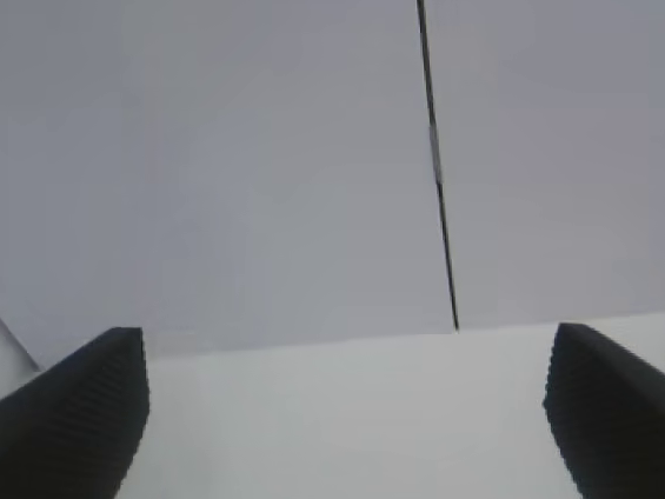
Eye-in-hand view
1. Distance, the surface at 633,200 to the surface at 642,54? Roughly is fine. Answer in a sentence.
Between the surface at 633,200 and the surface at 642,54, the distance is 11 cm.
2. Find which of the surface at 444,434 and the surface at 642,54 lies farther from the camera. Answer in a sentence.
Of the surface at 444,434 and the surface at 642,54, the more remote from the camera is the surface at 444,434.
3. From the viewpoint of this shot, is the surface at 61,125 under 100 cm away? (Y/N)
Y
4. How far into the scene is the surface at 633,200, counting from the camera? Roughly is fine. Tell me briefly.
The scene depth at the surface at 633,200 is 41 cm.
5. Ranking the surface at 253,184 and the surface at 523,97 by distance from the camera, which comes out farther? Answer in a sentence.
Seen from the camera, of the surface at 253,184 and the surface at 523,97 the further one is the surface at 253,184.
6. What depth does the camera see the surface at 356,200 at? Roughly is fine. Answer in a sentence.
In camera coordinates, the surface at 356,200 has a depth of 44 cm.
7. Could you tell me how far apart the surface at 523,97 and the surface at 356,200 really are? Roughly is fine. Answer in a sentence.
The actual distance between the surface at 523,97 and the surface at 356,200 is close to 14 cm.
